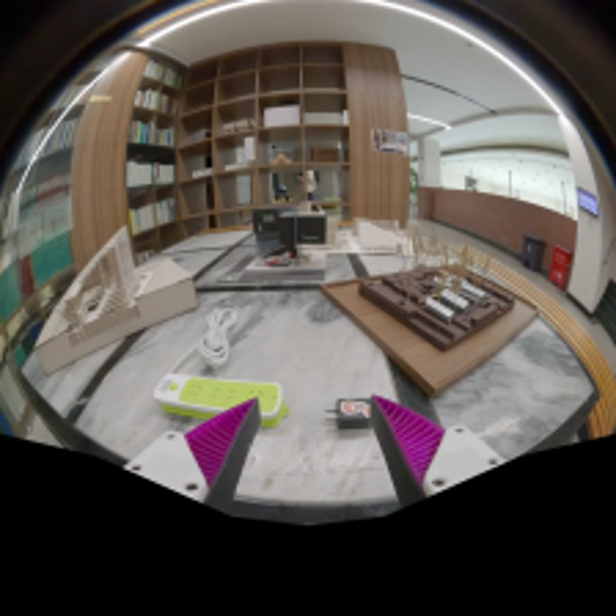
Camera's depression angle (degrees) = 28
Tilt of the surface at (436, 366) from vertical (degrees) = 90
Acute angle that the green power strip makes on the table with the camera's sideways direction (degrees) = 1
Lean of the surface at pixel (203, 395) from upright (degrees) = 89
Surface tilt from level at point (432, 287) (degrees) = 1
